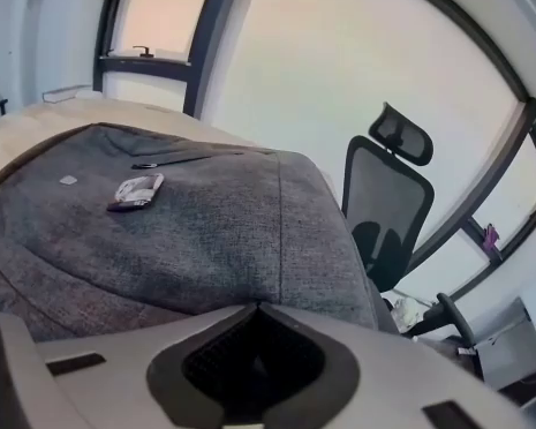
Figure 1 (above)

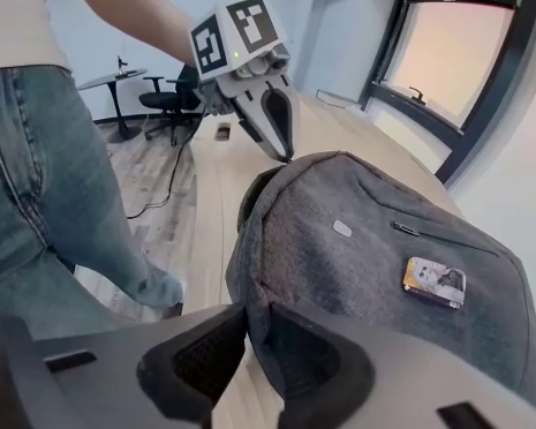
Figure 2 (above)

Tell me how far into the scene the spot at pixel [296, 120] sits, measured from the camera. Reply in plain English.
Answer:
Looking through the camera, the spot at pixel [296, 120] is about 21.9 cm away.
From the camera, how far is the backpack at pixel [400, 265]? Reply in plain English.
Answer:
The distance between the lens and the backpack at pixel [400, 265] is 15.8 cm.
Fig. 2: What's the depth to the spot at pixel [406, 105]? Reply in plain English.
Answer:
From the lens, the spot at pixel [406, 105] is about 80.4 cm away.
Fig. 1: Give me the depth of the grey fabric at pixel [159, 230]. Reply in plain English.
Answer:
As far as I can tell, the grey fabric at pixel [159, 230] is 12.5 cm from the camera.
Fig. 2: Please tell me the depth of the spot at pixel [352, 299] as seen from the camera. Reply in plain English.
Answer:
The depth at the spot at pixel [352, 299] is 13.4 cm.
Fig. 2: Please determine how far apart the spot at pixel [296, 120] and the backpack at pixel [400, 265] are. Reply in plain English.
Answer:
The distance from the spot at pixel [296, 120] to the backpack at pixel [400, 265] is 21.7 cm.
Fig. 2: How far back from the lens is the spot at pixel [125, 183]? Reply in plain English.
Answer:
The spot at pixel [125, 183] sits 116.8 cm from the camera.
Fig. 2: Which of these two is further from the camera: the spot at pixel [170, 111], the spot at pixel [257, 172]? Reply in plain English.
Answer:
Between the spot at pixel [170, 111] and the spot at pixel [257, 172], the more distant from the lens is the spot at pixel [170, 111].
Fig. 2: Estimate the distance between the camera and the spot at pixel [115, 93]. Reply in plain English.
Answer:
The distance between the lens and the spot at pixel [115, 93] is 134.1 cm.
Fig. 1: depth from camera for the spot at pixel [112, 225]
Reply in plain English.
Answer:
The image puts the spot at pixel [112, 225] at a depth of 12.2 cm.
